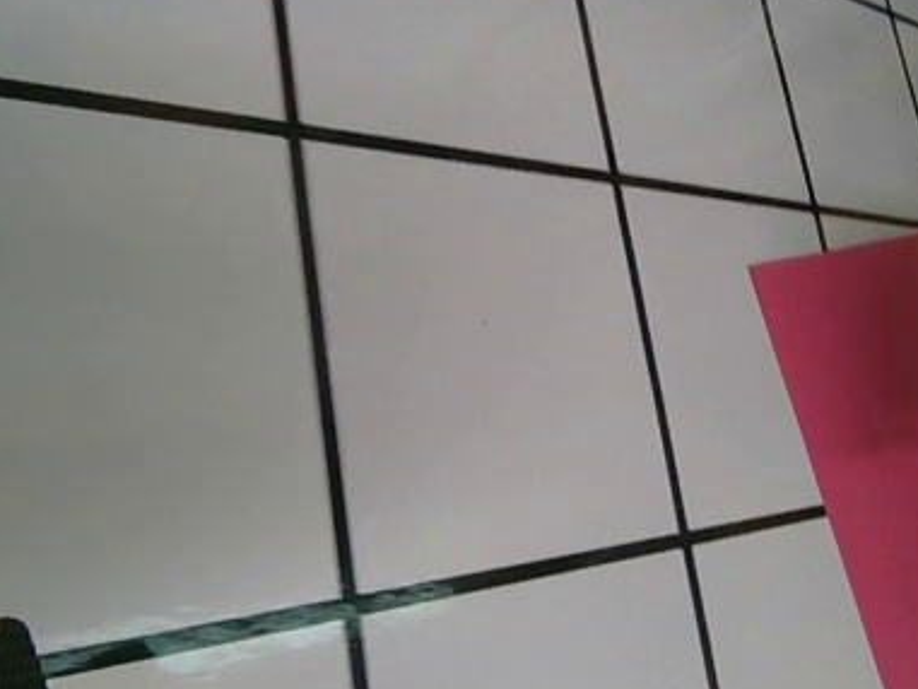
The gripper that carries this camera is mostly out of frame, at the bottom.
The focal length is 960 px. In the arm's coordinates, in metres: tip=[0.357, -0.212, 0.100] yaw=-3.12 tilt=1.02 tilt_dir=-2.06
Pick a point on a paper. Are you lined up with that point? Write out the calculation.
Paper: pixel (907, 355)
Where the gripper would land, going straight down: (162, 677)
Gap right in the image ≈ 0.255 m
Gap up in the image ≈ 0.113 m
Image right, in the arm's axes = (cos(yaw), sin(yaw)) = (cos(-3.12), sin(-3.12)) = (-1.000, -0.022)
Image up, in the arm's axes = (-sin(yaw), cos(yaw)) = (0.022, -1.000)
Move = gap right × image right + gap up × image up = 0.255 × (-1.000, -0.022) + 0.113 × (0.022, -1.000) = (-0.253, -0.119) m
Target = tip + move = (0.357, -0.212) + (-0.253, -0.119) = (0.104, -0.331) m
Length of the move = √((-0.253)² + (-0.119)²) = 0.280 m
Lined up (within 0.02 m)? 0.280 ≥ 0.02, so no
